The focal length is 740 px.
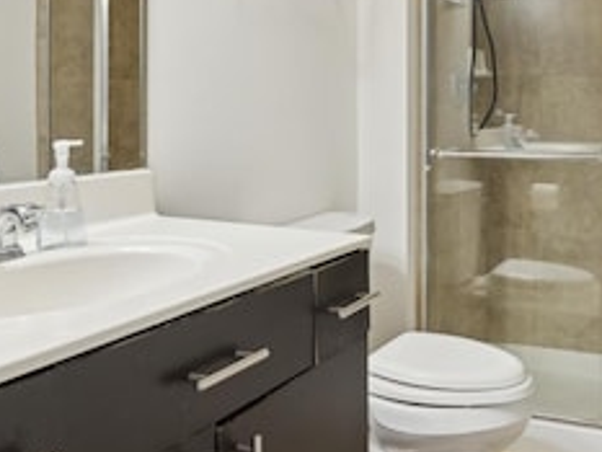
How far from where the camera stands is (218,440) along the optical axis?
1135mm

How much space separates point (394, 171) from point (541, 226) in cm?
69

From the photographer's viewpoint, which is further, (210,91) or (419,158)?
(419,158)

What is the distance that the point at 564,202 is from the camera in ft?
8.92

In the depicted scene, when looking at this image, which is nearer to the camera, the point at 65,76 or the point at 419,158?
the point at 65,76

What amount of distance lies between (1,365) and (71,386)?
4.0 inches

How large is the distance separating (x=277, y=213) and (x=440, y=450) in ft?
2.51

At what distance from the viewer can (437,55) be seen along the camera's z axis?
8.24 feet

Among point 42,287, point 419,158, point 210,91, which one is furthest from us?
point 419,158

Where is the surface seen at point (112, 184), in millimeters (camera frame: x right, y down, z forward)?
(-380, -100, 1662)

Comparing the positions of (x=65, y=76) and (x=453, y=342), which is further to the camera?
(x=453, y=342)

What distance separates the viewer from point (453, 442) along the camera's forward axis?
71.1 inches

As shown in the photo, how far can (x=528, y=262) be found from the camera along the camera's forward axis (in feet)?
9.11

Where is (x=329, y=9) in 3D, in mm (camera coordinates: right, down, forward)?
(97, -702, 2320)

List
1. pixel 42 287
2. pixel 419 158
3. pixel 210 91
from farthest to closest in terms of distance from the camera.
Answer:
pixel 419 158 > pixel 210 91 > pixel 42 287

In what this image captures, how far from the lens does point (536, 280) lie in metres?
2.78

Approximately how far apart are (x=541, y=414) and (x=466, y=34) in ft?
4.38

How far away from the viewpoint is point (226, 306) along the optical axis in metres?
1.13

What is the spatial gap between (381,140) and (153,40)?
3.23ft

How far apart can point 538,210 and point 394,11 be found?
0.96 meters

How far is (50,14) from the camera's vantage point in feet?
5.01

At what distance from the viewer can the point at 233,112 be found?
6.46 feet

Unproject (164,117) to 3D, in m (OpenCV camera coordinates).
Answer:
(-0.30, -0.26, 1.78)
